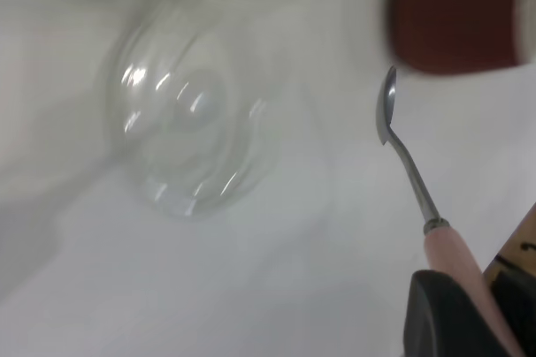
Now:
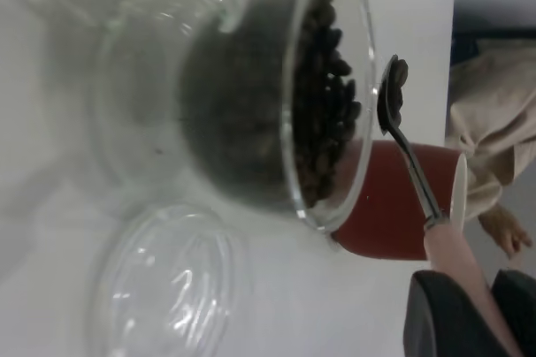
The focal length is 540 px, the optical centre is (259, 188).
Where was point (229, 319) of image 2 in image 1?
[270, 148]
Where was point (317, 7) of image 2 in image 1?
out of view
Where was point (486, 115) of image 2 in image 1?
out of view
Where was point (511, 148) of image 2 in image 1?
out of view
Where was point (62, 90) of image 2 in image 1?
out of view
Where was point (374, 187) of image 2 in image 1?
[425, 3]
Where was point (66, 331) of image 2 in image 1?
[92, 149]
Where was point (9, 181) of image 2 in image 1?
[0, 10]
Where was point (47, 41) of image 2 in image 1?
out of view
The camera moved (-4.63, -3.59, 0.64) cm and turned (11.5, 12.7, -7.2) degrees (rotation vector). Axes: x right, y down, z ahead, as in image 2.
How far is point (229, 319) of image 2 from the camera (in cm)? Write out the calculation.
Same point in image 1: (270, 148)
Lens distortion: small
Without the rotation = (270, 148) rotated by (-11.5, -12.7, 7.2) degrees = (147, 251)
Shift in x = 147 − 229 = -82 px
Pixels from centre = 147 − 259 = -112 px
Depth = (focal length × move right − pixels from centre × move ahead) ÷ shift = (540 × (-4.63) − (-112) × 0.64) ÷ (-82) = (-2500.2 − (-71.68)) ÷ (-82) = -2428.52 ÷ (-82) = 29.6 cm
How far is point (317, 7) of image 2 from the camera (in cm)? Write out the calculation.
Same point in image 1: out of view, so can't triangulate
Estimated depth ≈ 17.6 cm
